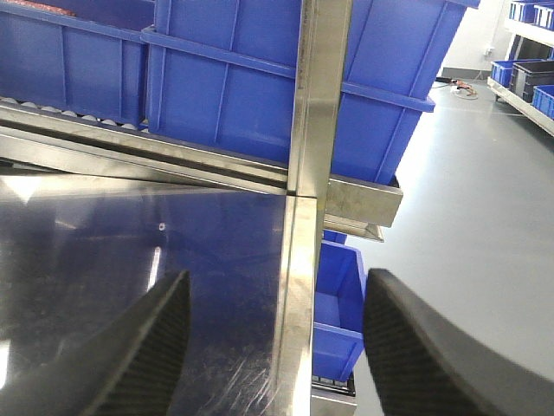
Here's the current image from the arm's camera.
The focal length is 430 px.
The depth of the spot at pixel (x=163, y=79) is 70.1 cm.
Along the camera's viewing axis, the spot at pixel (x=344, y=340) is 99.2 cm out.
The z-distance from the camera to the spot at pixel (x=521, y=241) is 188.8 cm.
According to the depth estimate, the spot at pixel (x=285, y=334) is 42.0 cm from the camera.
